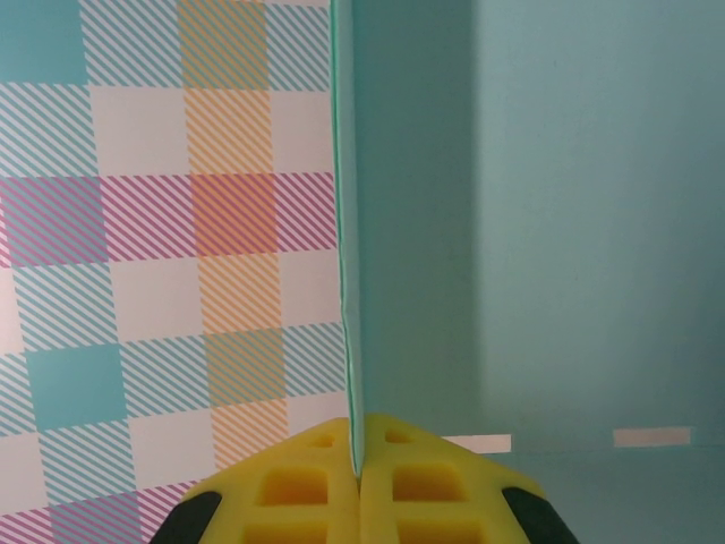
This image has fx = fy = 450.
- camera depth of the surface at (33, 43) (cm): 41.5
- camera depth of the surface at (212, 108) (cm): 46.3
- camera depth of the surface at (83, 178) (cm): 44.2
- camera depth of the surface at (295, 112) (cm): 48.5
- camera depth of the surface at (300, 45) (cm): 47.6
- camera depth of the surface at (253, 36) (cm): 46.3
